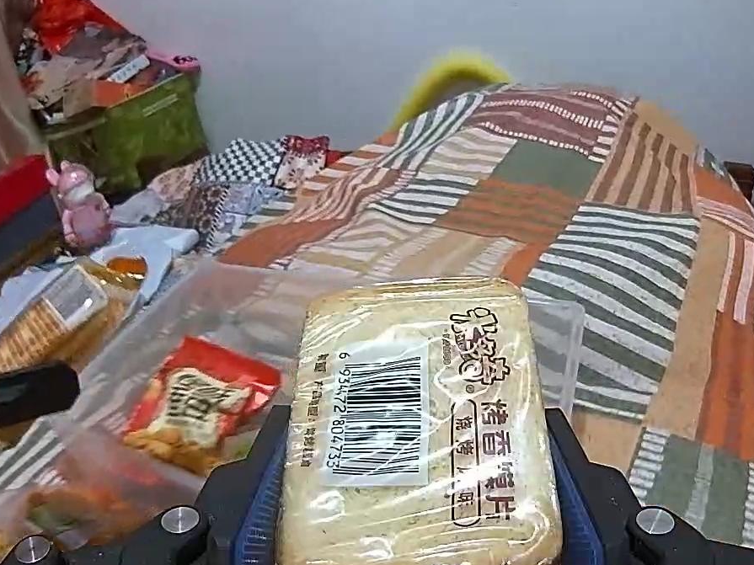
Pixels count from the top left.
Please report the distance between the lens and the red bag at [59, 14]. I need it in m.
Approximately 1.494 m.

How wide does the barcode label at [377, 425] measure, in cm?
Just about 2.0 cm.

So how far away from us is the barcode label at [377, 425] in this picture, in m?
0.102 m from the camera.

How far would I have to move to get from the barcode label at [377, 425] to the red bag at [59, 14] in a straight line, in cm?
Close to 227.3 cm.

